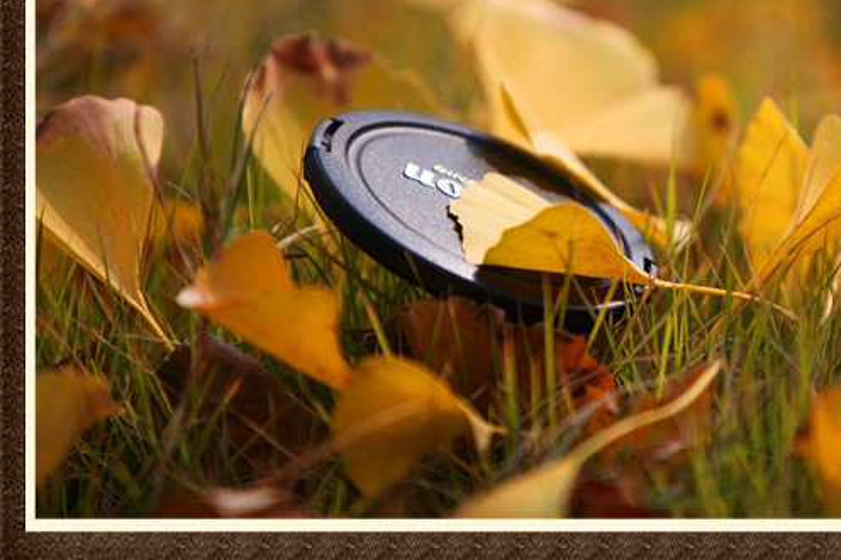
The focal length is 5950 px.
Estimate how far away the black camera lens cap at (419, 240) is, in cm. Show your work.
Opposite edges: (307, 145), (645, 291)
Actual span ~ 7.2 cm
Span in the image = sqrt((645 - 307)**2 + (291 - 145)**2) = 368 px
Distance from the camera = focal length * actual span / span in the image = 5950 * 7.2 / 368 = 116.4 cm
